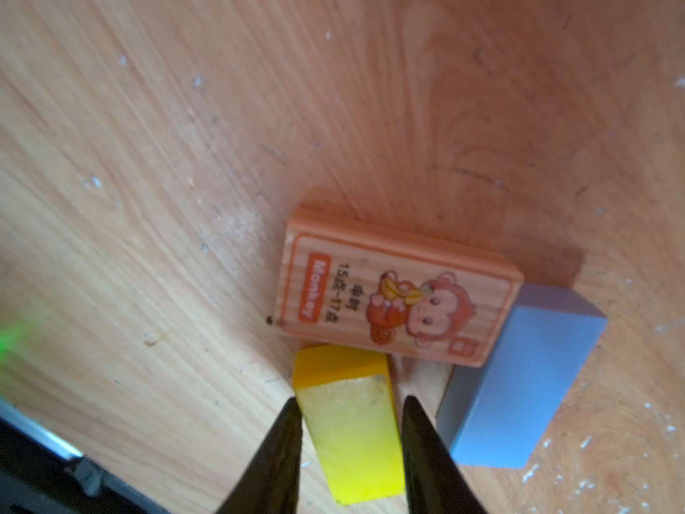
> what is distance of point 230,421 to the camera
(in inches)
About 4.3 in.
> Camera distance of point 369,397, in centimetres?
8.8 cm from the camera.
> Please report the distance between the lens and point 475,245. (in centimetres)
Roughly 8.4 cm.
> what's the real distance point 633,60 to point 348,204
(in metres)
Best guess: 0.076 m.
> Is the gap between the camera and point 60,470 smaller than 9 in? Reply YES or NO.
YES
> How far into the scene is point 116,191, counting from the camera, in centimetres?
Depth: 7.6 cm.
